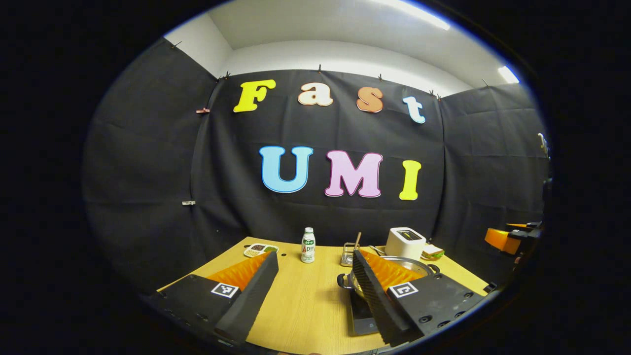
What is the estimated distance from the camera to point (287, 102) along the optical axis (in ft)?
3.202

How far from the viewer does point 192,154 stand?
88.3 centimetres

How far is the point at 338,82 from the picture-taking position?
99.1 centimetres

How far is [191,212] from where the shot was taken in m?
0.823

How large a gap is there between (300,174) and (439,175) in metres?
1.044

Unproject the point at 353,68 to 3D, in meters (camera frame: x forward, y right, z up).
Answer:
(0.996, 0.328, 1.074)

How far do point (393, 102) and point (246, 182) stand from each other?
1.225m

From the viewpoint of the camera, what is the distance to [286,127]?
96.4 cm

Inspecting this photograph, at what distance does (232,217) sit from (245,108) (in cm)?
86.6

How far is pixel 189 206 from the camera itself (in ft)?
2.681

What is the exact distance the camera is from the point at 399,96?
3.152 ft

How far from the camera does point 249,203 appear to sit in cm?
90.9

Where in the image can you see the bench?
[305,305]

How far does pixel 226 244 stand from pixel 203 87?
1.399 m

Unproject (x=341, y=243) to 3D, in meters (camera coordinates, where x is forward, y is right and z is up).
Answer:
(0.903, 0.167, -0.453)
